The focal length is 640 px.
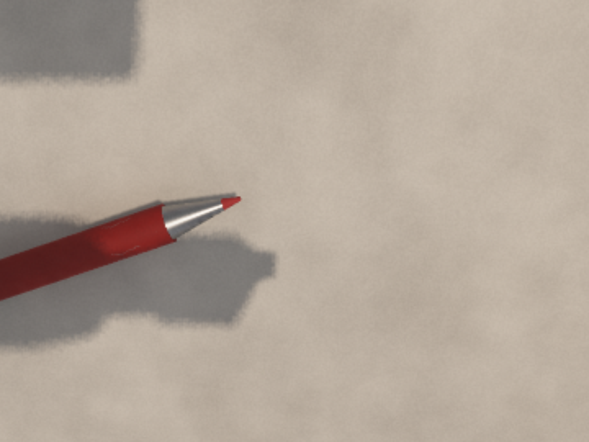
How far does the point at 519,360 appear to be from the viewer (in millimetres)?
230

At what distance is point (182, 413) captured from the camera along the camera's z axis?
0.752 feet

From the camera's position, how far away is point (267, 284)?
217 mm

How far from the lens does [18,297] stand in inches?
8.44

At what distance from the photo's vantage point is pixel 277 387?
0.228 metres

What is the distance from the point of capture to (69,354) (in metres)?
0.221

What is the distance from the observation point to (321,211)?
212 millimetres

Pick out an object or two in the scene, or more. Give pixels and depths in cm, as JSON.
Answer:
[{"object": "marker", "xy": [84, 251], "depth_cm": 19.8}]

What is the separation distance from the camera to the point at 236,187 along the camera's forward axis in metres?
0.208
